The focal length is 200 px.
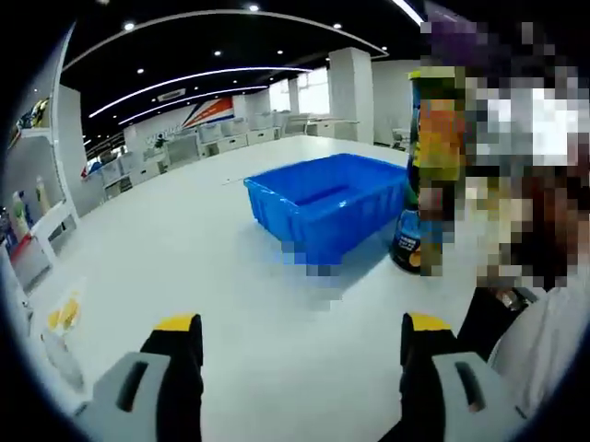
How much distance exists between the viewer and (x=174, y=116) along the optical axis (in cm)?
449.0

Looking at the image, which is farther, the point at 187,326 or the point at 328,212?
the point at 328,212

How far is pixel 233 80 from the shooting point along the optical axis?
4643 mm

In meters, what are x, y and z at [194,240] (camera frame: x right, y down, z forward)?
(-0.174, 0.027, 0.282)

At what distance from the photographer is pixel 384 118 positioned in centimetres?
396.9

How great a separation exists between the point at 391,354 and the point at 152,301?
26.6 centimetres

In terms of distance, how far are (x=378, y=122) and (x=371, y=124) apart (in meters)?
0.735

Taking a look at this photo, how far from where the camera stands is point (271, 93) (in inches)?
206.32

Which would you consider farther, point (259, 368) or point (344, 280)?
point (344, 280)

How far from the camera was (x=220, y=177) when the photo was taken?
581 mm

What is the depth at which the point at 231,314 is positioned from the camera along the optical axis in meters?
0.170

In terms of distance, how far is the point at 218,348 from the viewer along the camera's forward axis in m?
0.136

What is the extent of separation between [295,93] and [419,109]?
626.9cm

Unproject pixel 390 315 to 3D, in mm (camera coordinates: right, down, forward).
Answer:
(83, 86, 155)

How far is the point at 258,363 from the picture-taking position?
12.6 centimetres

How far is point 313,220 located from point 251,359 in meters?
0.135

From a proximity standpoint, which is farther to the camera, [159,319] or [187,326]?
[159,319]
